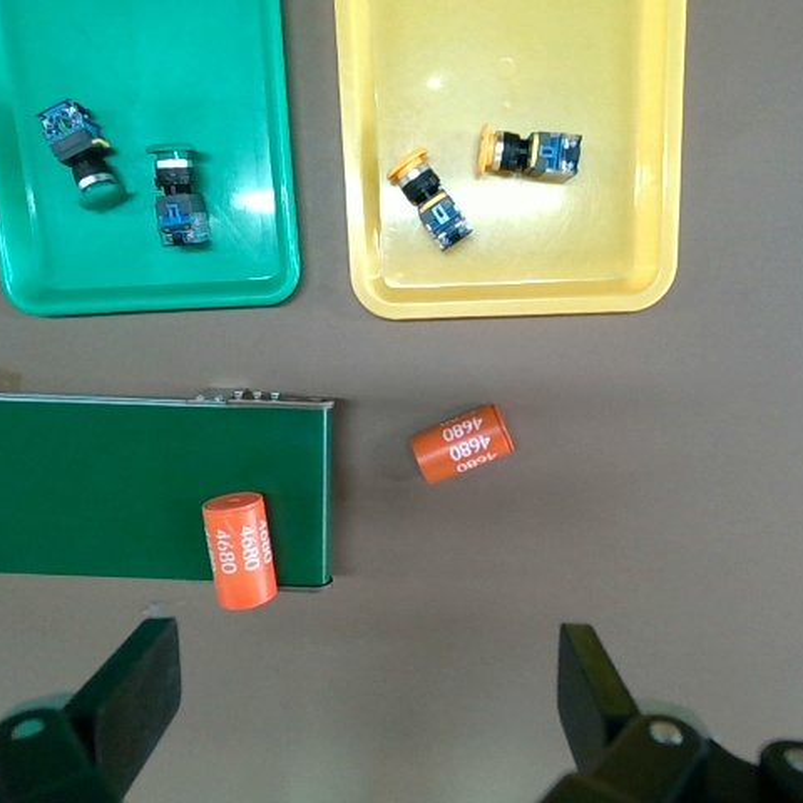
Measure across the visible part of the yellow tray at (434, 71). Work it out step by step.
Real size ≈ 26.7 cm
Opposite edges: (345, 159), (680, 159)
Size in the image = 680 − 345 = 335 px
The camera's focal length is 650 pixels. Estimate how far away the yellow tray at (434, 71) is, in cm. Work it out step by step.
Depth = focal length × real size / size in the image = 650 × 26.7 / 335 = 51.8 cm
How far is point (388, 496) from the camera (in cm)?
58.8
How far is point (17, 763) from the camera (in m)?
0.098
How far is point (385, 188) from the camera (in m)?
0.538
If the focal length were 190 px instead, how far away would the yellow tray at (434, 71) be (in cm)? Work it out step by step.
Depth = focal length × real size / size in the image = 190 × 26.7 / 335 = 15.1 cm
